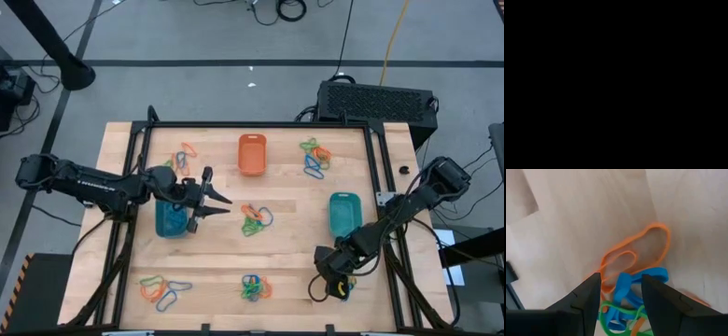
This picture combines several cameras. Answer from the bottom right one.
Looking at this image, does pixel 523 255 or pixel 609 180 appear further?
pixel 523 255

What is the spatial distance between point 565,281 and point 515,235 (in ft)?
0.23

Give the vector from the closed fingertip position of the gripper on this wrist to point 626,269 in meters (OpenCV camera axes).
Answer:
(0.003, -0.005, 0.012)

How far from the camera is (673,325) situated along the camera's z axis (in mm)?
66

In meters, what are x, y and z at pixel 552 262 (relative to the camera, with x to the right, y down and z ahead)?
(-0.064, 0.010, 0.146)

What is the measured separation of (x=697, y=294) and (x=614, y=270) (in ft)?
0.21

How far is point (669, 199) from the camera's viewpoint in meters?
0.10

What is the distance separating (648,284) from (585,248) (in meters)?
0.06

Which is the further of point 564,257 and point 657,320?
point 564,257

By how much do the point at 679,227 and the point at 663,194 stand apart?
0.080 feet

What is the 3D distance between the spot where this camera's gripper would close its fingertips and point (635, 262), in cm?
1.7

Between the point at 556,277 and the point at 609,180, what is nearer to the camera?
the point at 609,180

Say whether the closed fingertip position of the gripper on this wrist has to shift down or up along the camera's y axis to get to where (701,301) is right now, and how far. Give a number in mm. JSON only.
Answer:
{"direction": "down", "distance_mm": 19}

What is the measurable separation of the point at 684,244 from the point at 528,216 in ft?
0.45

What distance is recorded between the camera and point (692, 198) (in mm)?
96

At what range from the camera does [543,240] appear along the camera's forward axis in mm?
140

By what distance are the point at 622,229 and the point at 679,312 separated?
7.1 cm

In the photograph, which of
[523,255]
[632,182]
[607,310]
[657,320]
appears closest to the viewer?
[657,320]

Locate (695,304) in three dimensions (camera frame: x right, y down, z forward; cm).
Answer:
(3.4, 2.2, 6.6)

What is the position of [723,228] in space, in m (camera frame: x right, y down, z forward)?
(0.067, -0.015, 0.097)

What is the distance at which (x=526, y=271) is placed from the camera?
161mm

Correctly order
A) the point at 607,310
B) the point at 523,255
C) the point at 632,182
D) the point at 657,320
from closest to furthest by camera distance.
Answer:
the point at 657,320, the point at 632,182, the point at 607,310, the point at 523,255

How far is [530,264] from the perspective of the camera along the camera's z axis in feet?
0.51

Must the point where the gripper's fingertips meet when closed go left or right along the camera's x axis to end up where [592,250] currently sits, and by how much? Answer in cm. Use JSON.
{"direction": "left", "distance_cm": 2.6}

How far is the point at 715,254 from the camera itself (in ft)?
0.34

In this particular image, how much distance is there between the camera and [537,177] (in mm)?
120

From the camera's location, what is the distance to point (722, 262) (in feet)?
0.34
